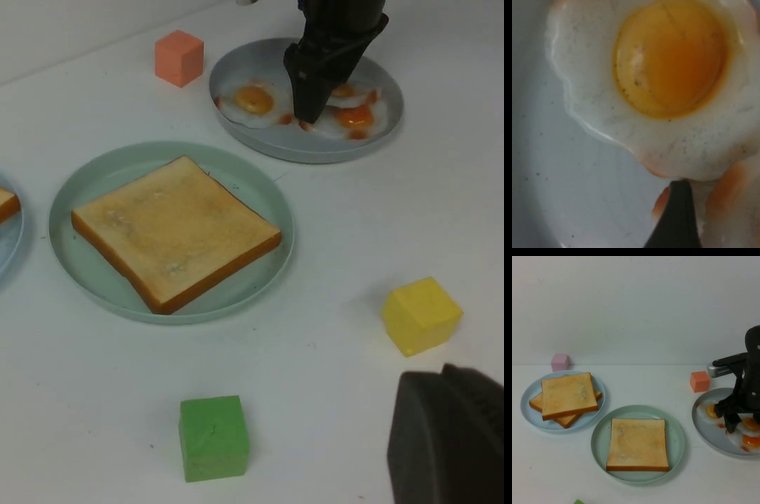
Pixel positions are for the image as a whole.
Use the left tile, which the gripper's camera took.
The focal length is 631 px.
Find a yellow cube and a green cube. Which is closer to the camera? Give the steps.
Yellow cube: at (420, 315), depth ~ 41.0 cm
Green cube: at (212, 437), depth ~ 34.1 cm
Depths: 34.1 < 41.0
Closer: green cube
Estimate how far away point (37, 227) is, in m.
0.49
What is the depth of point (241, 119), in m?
0.59
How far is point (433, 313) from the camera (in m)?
0.41
